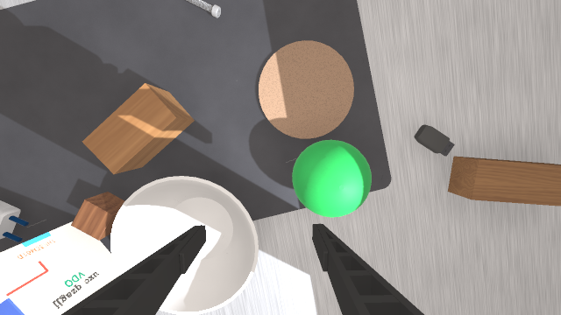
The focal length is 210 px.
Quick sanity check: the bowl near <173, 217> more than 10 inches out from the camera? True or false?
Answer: False
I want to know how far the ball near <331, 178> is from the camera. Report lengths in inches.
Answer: About 6.1 inches
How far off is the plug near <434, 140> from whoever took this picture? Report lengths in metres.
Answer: About 0.210 metres
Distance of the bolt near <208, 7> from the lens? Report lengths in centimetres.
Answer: About 19.4 centimetres
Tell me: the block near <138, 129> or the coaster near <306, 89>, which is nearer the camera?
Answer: The block
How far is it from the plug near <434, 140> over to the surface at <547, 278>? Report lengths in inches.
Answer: About 8.5 inches
